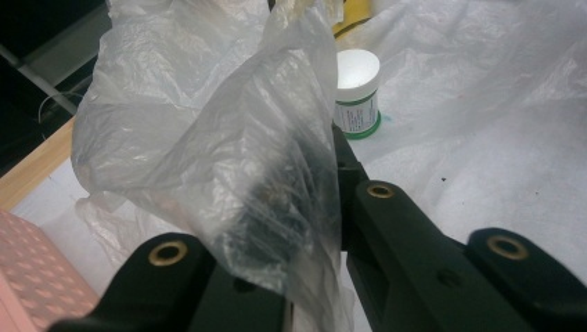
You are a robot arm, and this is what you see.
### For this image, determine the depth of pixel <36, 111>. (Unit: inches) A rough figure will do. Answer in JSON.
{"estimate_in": 53}

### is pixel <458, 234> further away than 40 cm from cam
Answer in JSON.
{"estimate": false}

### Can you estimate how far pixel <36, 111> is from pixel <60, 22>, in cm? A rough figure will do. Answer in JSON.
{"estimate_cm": 40}

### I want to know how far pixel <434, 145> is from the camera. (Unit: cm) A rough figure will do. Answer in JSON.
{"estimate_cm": 21}

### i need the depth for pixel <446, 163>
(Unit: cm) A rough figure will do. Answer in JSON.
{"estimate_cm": 20}

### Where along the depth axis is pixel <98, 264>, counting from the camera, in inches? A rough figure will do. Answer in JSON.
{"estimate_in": 9}

